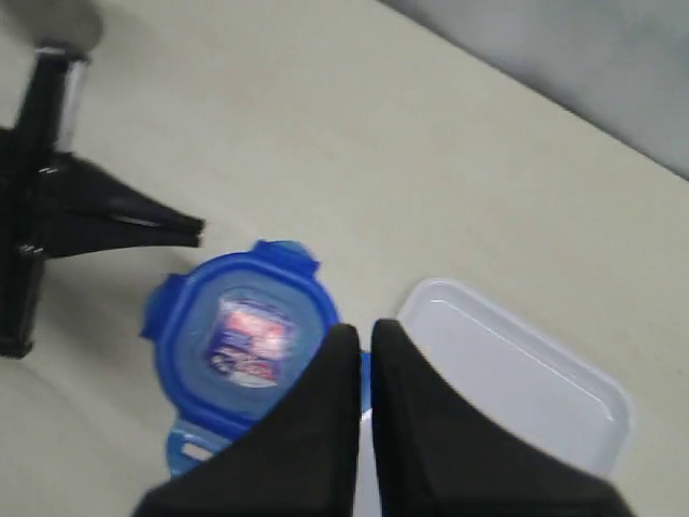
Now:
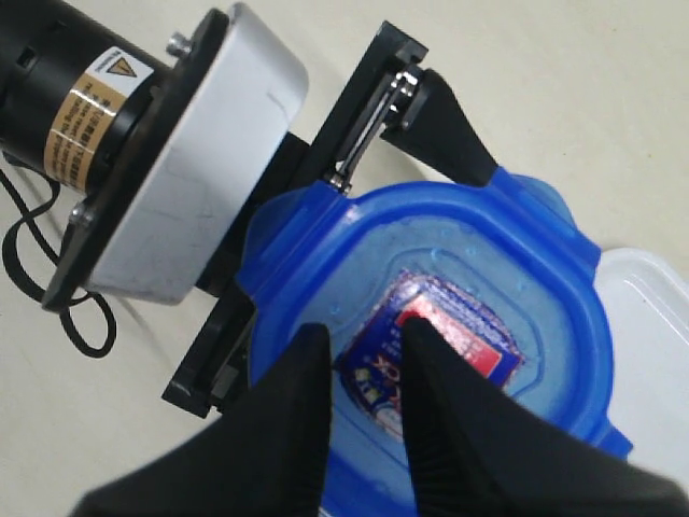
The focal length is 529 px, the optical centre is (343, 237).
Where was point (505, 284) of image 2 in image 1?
[277, 293]
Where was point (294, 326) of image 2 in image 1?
[175, 349]
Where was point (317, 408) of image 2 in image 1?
on the gripper
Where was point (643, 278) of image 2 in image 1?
[450, 295]
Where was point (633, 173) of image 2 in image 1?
[422, 231]
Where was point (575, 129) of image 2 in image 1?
[375, 214]
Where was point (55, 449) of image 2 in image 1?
out of view
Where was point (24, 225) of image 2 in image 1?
out of view
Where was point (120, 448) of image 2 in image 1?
out of view
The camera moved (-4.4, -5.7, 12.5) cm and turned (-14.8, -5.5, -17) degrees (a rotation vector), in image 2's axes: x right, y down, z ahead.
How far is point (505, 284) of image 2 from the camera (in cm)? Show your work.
Match in image 1: (277, 293)
Lens distortion: small
With the camera's turn undone = (277, 293) rotated by (14.8, 5.5, 17) degrees = (334, 143)
Disparity in x = 334 - 505 = -171 px
Pixels from centre = 334 - 343 = -9 px
Depth = (focal length * move right - pixels from centre * move ahead) / disparity = (529 * (-4.4) - (-9) * 12.5) / (-171) = (-2327.6 - (-112.5)) / (-171) = -2215.1 / (-171) = 13.0 cm
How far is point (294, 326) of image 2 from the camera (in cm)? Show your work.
Match in image 1: (175, 349)
Lens distortion: small
With the camera's turn undone = (175, 349) rotated by (14.8, 5.5, 17) degrees = (226, 167)
Disparity in y = 167 - 326 = -159 px
Pixels from centre = 167 - 237 = -70 px
Depth = (focal length * move down - pixels from centre * move ahead) / disparity = (529 * (-5.7) - (-70) * 12.5) / (-159) = (-3015.3 - (-875)) / (-159) = -2140.3 / (-159) = 13.5 cm
